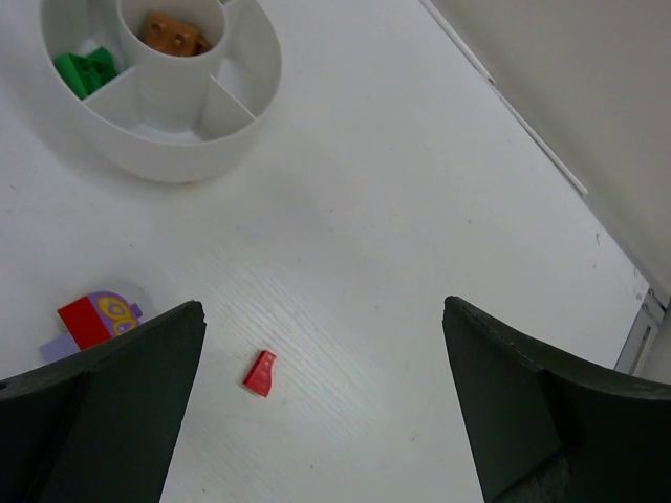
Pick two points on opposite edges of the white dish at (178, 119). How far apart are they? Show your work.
Physical size ~ 13.2 cm
Edge pixels: (61, 91), (276, 91)
Size in the image = 276 - 61 = 215 px
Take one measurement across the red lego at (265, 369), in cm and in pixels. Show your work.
Physical size ~ 3.2 cm
Edge pixels: (254, 391), (274, 354)
Size in the image = sqrt((274 - 254)**2 + (391 - 354)**2) = 42 px
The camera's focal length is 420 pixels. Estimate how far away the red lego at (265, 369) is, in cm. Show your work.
Depth = focal length * physical size / size in the image = 420 * 3.2 / 42 = 32.0 cm
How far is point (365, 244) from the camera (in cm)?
40.2
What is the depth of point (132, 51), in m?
0.247
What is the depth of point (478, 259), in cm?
45.4
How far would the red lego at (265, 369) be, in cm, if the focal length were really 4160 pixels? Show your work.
Depth = focal length * physical size / size in the image = 4160 * 3.2 / 42 = 317.0 cm
